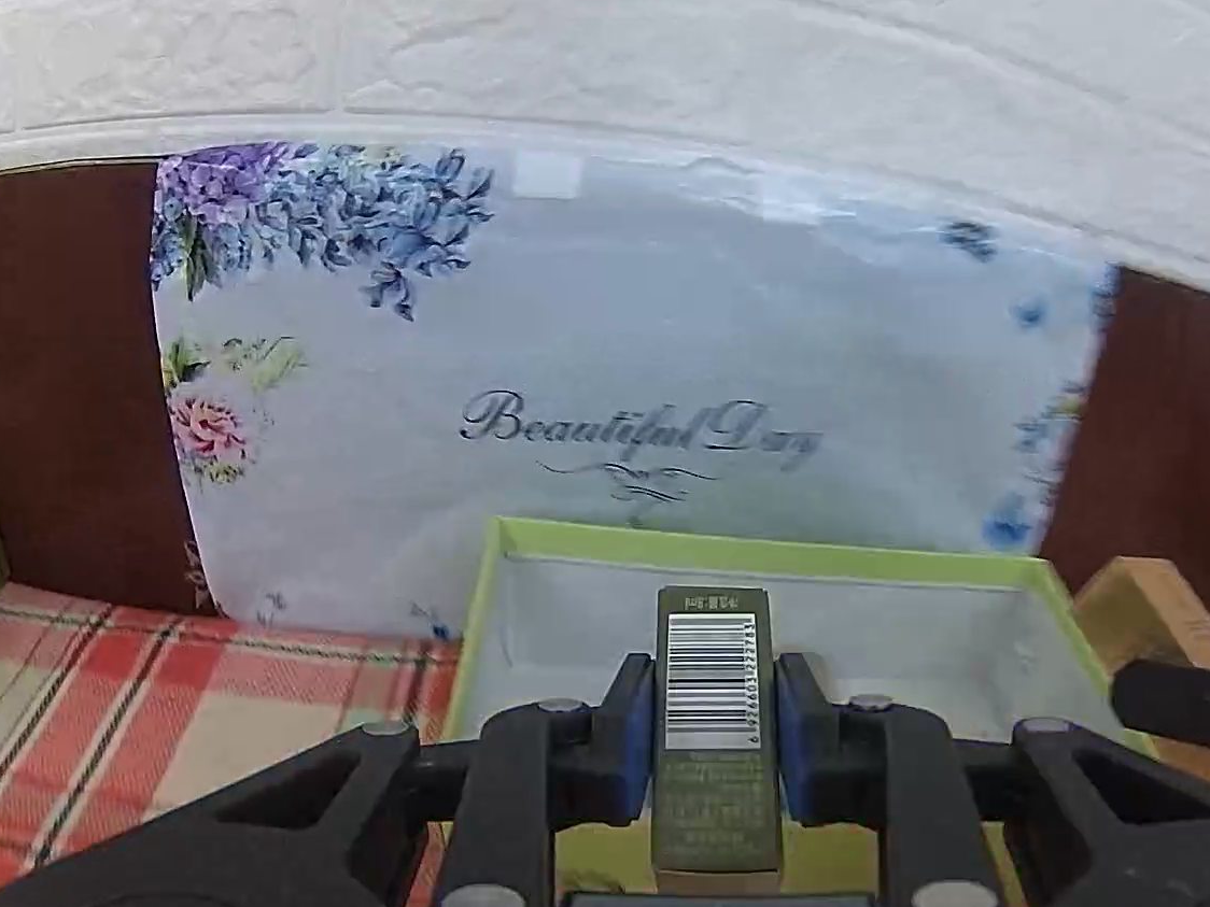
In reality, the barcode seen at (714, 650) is 0.6 in wide.
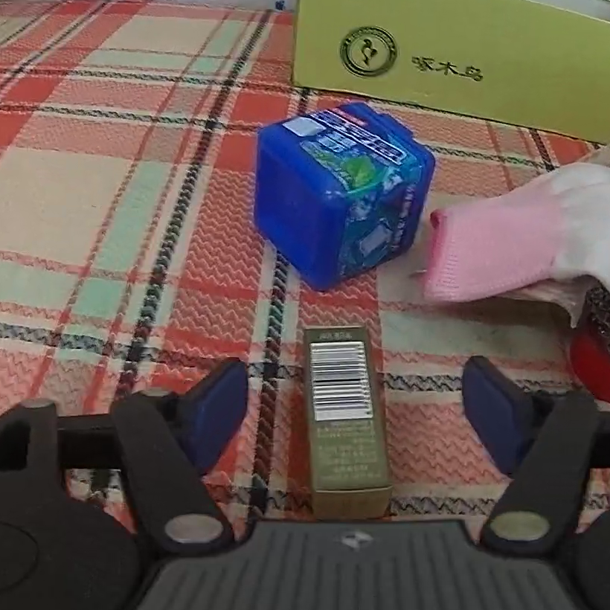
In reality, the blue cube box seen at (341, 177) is 3.2 in wide.
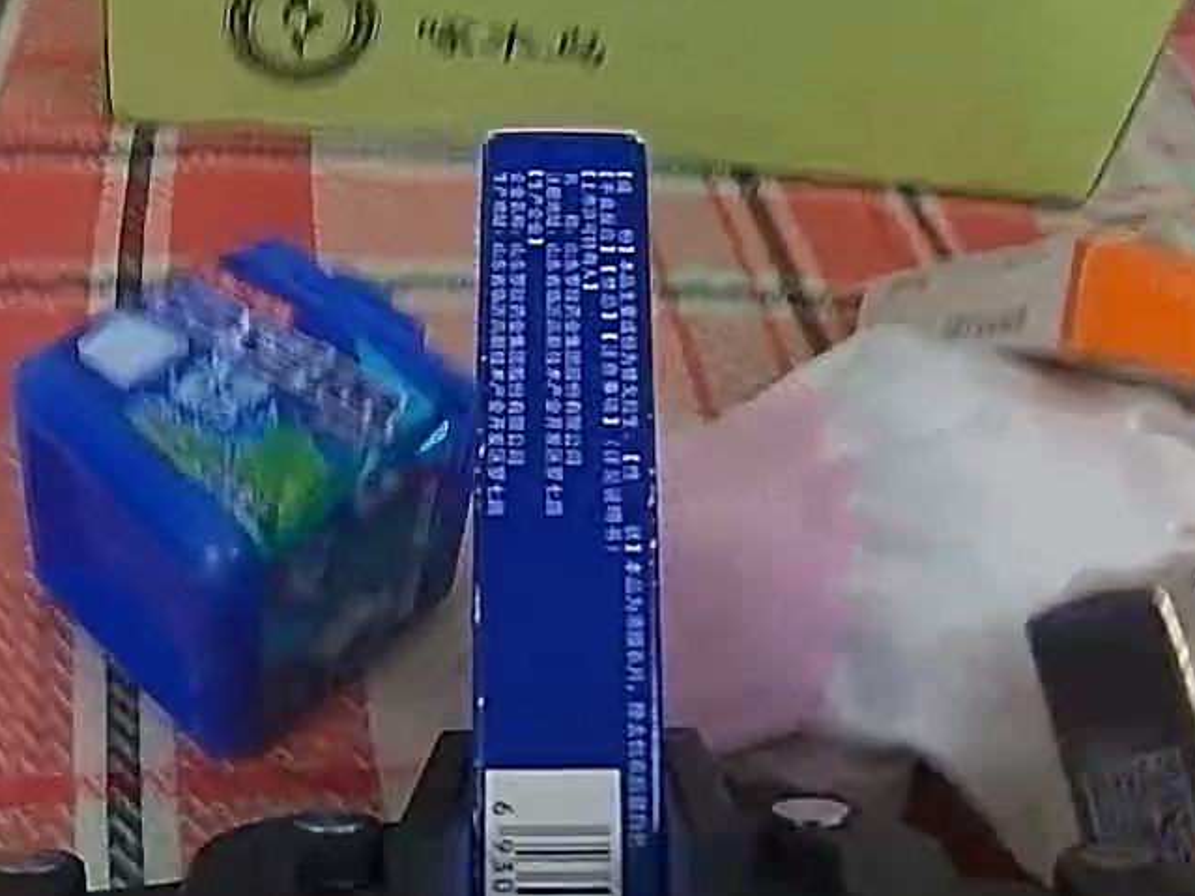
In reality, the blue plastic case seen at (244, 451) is 2.9 in wide.
